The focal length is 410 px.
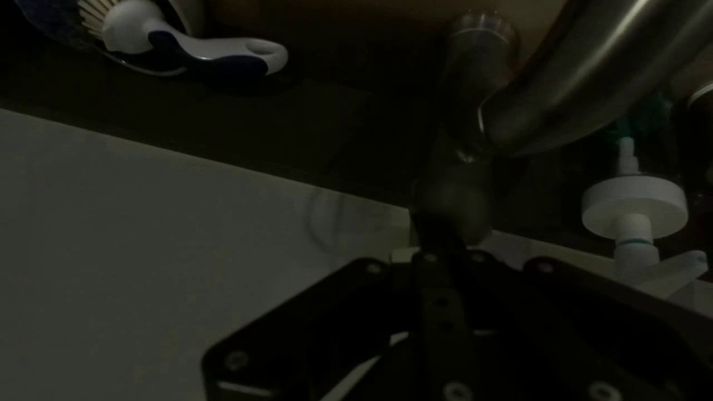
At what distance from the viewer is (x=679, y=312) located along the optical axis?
10.1cm

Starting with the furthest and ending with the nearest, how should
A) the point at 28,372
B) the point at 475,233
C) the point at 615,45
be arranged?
1. the point at 28,372
2. the point at 475,233
3. the point at 615,45

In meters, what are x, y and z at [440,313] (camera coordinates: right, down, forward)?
(0.019, 0.026, 0.094)

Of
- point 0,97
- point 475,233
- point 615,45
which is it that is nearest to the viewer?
point 615,45

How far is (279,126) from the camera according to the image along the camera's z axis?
0.382 metres

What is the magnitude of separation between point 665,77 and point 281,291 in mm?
289

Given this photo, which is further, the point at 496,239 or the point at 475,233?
the point at 496,239

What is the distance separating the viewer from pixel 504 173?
0.355m

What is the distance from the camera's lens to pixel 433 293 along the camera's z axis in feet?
0.332

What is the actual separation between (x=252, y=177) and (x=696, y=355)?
1.099ft

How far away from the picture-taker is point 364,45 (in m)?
0.346

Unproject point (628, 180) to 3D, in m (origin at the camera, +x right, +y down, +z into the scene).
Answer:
(0.169, -0.013, 0.258)

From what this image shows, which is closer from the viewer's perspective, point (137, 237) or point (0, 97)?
point (137, 237)

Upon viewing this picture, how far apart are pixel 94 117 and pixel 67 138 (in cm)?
3.2

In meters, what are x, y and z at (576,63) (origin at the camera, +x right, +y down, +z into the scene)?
(0.057, -0.036, 0.108)

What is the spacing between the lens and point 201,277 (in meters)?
0.335

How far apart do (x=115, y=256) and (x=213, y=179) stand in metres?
0.101

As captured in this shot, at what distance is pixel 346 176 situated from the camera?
0.367 metres

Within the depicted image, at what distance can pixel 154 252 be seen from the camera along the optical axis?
342 mm

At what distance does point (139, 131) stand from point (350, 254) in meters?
0.229

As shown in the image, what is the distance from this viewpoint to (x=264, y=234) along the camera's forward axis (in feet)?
1.151

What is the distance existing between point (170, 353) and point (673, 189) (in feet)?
1.196
